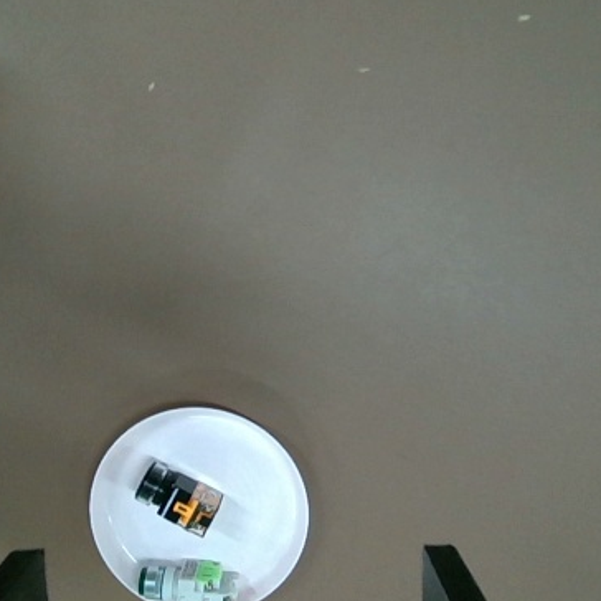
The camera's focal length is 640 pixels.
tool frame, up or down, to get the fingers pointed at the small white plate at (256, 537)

down

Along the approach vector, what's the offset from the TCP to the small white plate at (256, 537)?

14.4 inches

